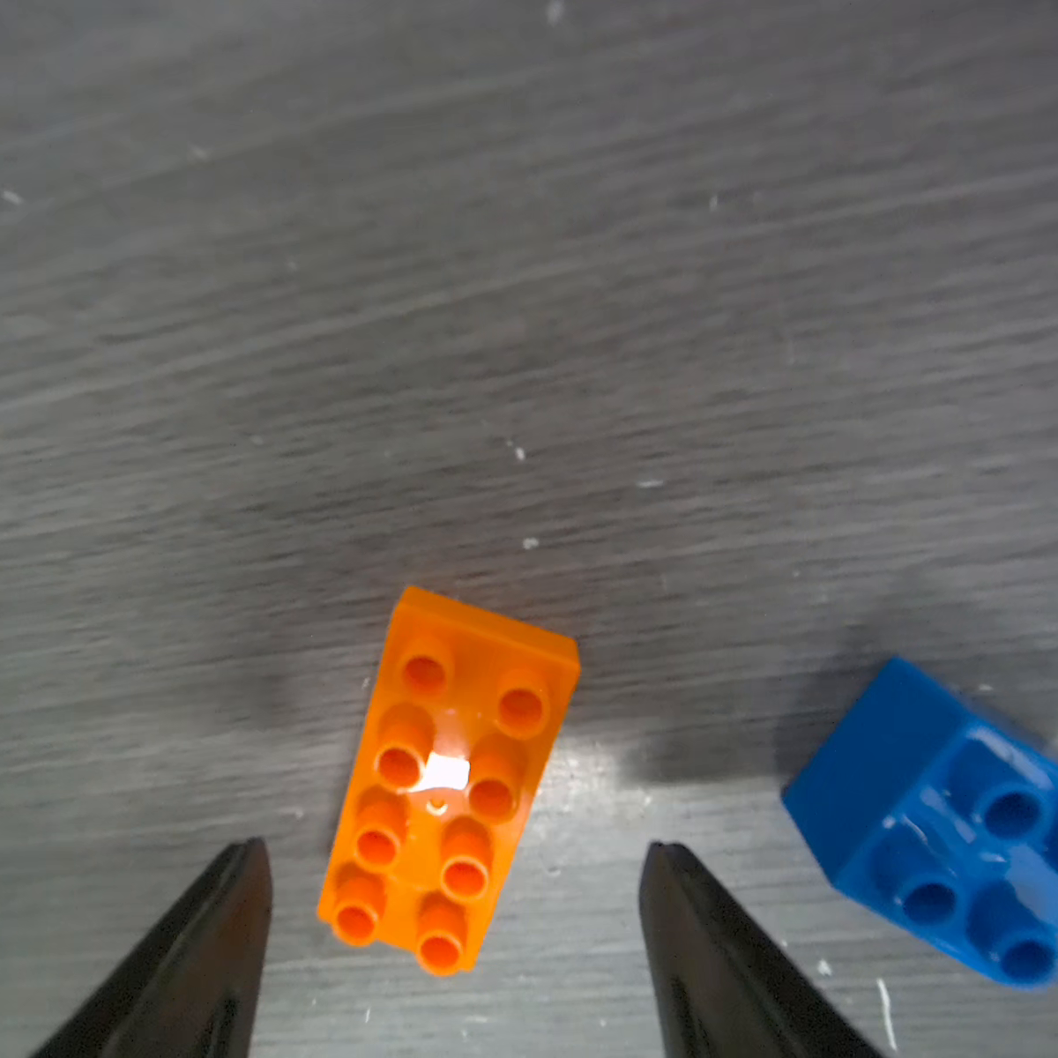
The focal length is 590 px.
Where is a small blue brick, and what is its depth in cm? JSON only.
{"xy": [958, 831], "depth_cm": 8.3}
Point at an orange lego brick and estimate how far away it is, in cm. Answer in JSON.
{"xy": [476, 677], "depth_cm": 9.7}
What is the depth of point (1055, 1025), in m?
0.109
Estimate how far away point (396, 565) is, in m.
0.104
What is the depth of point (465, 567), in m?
0.103
